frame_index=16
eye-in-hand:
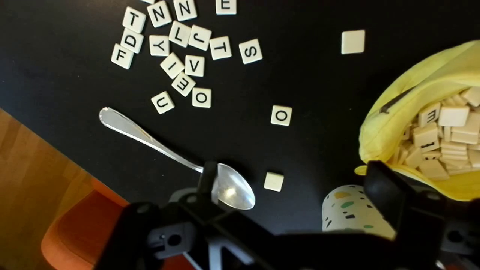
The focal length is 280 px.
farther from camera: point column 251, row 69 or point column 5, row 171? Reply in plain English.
Between point column 5, row 171 and point column 251, row 69, the one that lies farther from the camera is point column 5, row 171.
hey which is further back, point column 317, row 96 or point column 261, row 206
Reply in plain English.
When point column 317, row 96 and point column 261, row 206 are compared by camera distance, the farther is point column 261, row 206.
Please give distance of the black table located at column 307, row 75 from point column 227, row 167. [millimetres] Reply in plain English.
The direct distance between the black table located at column 307, row 75 and point column 227, row 167 works out to 123 mm.
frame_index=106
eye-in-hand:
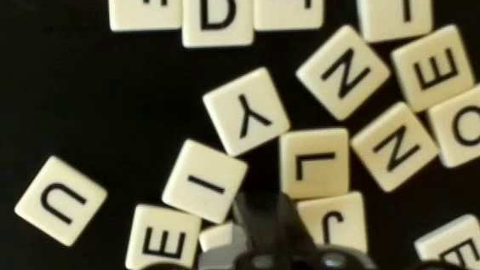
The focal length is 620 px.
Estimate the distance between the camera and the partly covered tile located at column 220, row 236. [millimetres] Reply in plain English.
The scene depth at the partly covered tile located at column 220, row 236 is 177 mm.
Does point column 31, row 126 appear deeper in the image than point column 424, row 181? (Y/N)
N.
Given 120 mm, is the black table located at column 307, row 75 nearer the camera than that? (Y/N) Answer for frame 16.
N.
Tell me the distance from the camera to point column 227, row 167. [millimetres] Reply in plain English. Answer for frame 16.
As far as I can tell, point column 227, row 167 is 292 mm from the camera.
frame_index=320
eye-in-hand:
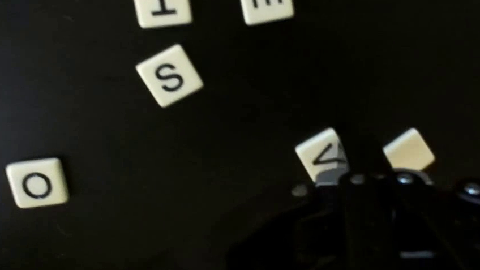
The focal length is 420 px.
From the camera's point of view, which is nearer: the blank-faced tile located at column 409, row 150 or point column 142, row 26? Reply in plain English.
Between the blank-faced tile located at column 409, row 150 and point column 142, row 26, the lens is nearest to point column 142, row 26.
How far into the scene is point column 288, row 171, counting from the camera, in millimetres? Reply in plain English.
As far as I can tell, point column 288, row 171 is 184 mm from the camera.
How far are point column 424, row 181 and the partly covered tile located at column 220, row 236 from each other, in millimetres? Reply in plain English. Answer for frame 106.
The Euclidean distance from point column 424, row 181 to the partly covered tile located at column 220, row 236 measures 61 mm.
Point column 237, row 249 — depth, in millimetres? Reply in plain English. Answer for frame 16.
Seen from the camera, point column 237, row 249 lies at a depth of 84 mm.
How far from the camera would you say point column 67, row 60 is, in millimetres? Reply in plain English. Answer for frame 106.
The range from the camera to point column 67, row 60 is 161 mm.
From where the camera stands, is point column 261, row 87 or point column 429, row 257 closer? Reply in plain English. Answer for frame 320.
Weighing point column 261, row 87 against point column 429, row 257 for camera distance, the nearer is point column 429, row 257.
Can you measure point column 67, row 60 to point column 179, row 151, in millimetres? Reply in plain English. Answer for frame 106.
Going straight from point column 67, row 60 to point column 179, row 151 covers 39 mm.
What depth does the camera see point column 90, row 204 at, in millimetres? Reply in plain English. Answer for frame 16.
Looking through the camera, point column 90, row 204 is about 805 mm away.
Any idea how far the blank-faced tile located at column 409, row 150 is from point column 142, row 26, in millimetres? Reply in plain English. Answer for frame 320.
The straight-line distance between the blank-faced tile located at column 409, row 150 and point column 142, row 26 is 126 mm.
